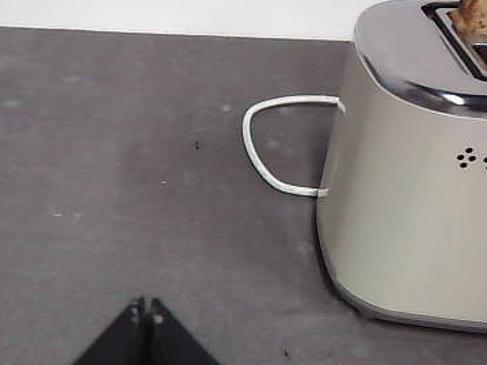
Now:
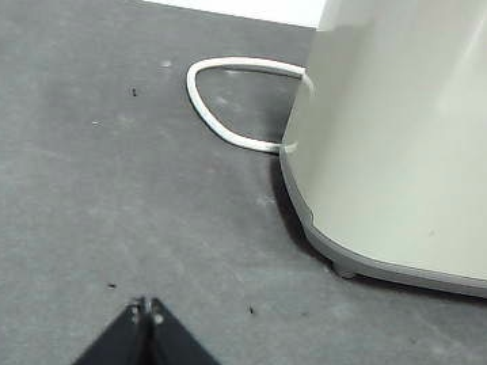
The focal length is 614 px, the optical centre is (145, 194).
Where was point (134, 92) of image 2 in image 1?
[197, 145]
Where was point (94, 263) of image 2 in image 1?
hidden
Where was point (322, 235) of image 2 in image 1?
[344, 288]
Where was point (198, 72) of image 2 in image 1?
[254, 115]
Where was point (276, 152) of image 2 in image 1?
[315, 197]
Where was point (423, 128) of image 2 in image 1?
[408, 216]
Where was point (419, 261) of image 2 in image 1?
[423, 309]
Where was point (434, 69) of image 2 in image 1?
[410, 176]
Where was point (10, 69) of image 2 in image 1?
[93, 135]
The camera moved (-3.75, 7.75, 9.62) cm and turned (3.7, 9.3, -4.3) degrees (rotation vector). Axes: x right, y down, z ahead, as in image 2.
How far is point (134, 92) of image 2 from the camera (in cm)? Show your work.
In image 1: (197, 145)
Lens distortion: small
With the camera's turn undone = (197, 145) rotated by (-3.7, -9.3, 4.3) degrees = (99, 185)
Disparity in y = 185 - 92 = 93 px
Pixels from centre = 185 - 194 = -9 px
Depth = (focal length · move down - pixels from centre · move ahead) / disparity = (614 · 7.75 - (-9) · 9.62) / 93 = (4758.5 - (-86.58)) / 93 = 4845.08 / 93 = 52.1 cm
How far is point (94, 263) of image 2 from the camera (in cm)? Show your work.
In image 1: hidden, so can't triangulate
Depth ≈ 33.1 cm
